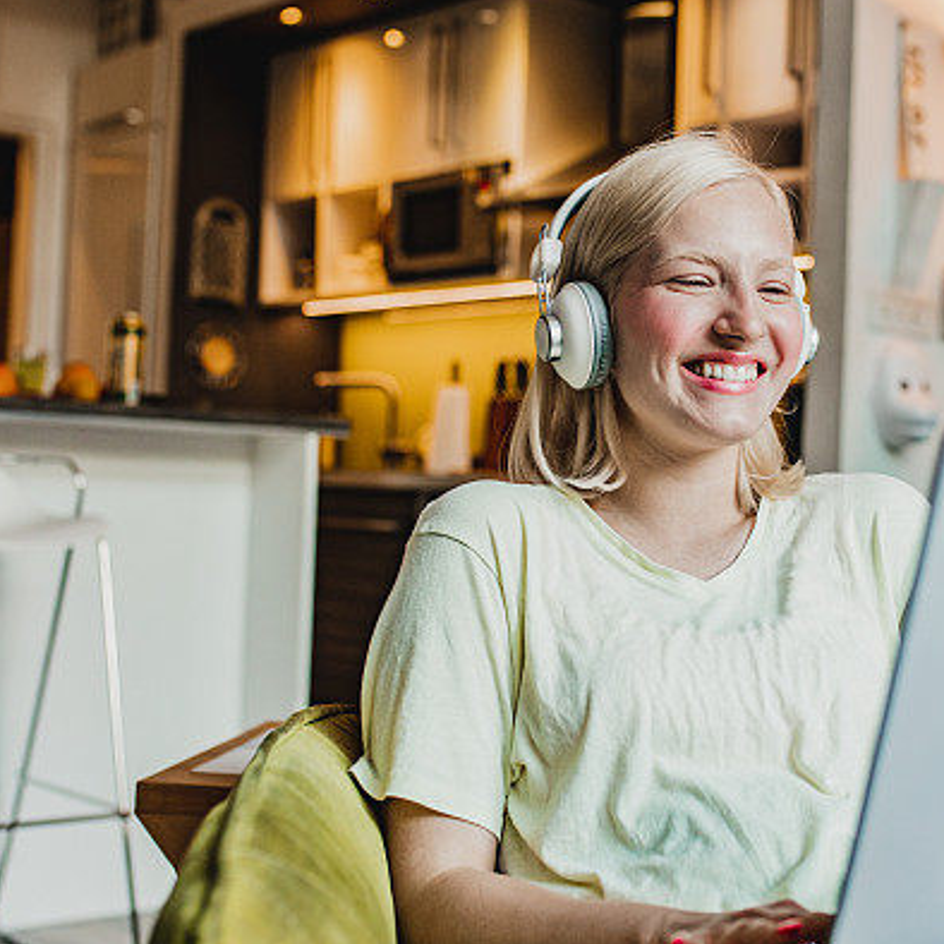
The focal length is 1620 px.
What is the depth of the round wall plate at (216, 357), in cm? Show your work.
Edges: (216, 325), (216, 391)
True span: about 23.6 cm
Apparent span = 391 - 325 = 66 px
Depth = focal length * true span / apparent span = 1620 * 23.6 / 66 = 579.3 cm
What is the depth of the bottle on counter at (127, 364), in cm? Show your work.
Edges: (128, 310), (123, 405)
True span: about 22.2 cm
Apparent span = sqrt((128 - 123)^2 + (405 - 310)^2) = 95 px
Depth = focal length * true span / apparent span = 1620 * 22.2 / 95 = 378.6 cm
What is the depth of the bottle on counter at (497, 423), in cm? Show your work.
Edges: (512, 361), (488, 472)
True span: about 35.6 cm
Apparent span = sqrt((512 - 488)^2 + (472 - 361)^2) = 114 px
Depth = focal length * true span / apparent span = 1620 * 35.6 / 114 = 505.9 cm
